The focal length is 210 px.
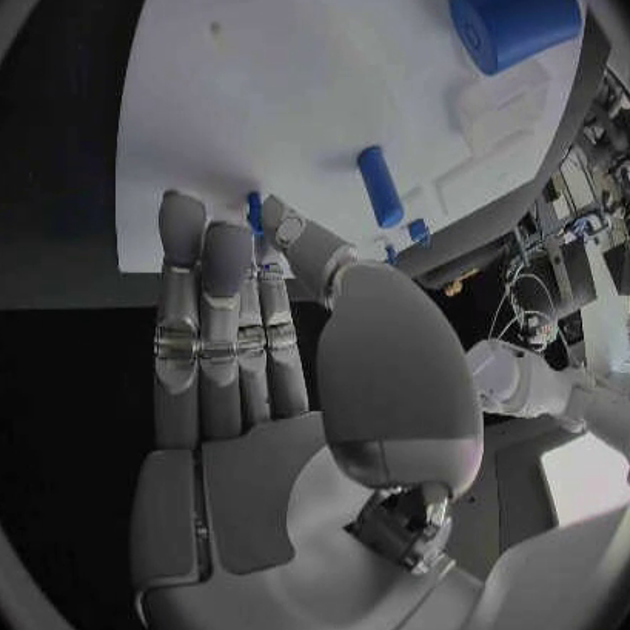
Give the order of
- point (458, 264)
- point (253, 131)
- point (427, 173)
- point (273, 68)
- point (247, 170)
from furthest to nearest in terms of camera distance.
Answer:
point (458, 264) > point (427, 173) > point (247, 170) > point (253, 131) > point (273, 68)

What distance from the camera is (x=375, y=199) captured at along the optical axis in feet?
0.347

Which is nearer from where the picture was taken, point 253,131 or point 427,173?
point 253,131

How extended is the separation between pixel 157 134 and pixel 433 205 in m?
0.265

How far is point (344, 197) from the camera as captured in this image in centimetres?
15.7

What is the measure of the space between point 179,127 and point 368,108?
95 mm

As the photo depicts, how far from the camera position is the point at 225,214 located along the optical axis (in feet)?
0.427

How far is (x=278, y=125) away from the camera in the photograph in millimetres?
83

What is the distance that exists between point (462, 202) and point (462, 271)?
1331mm

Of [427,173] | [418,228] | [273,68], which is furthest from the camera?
[418,228]

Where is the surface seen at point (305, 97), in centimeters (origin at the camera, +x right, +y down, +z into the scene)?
(-0.3, -7.9, 7.3)

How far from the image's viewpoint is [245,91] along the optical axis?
0.206ft

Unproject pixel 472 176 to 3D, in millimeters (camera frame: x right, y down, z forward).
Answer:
(169, -113, 163)

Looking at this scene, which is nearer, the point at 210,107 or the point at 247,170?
the point at 210,107

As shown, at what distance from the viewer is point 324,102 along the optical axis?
0.078 m

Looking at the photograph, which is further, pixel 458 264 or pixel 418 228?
pixel 458 264

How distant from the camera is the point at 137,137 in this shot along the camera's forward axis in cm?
5.7

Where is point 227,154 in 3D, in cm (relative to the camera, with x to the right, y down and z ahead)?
(-4.5, -6.6, 8.8)

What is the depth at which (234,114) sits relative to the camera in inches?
2.77

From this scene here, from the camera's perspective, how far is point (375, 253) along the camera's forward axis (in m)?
0.313

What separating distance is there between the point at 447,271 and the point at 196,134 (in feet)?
5.182

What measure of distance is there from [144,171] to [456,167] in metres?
0.242

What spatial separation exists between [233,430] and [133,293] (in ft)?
0.834
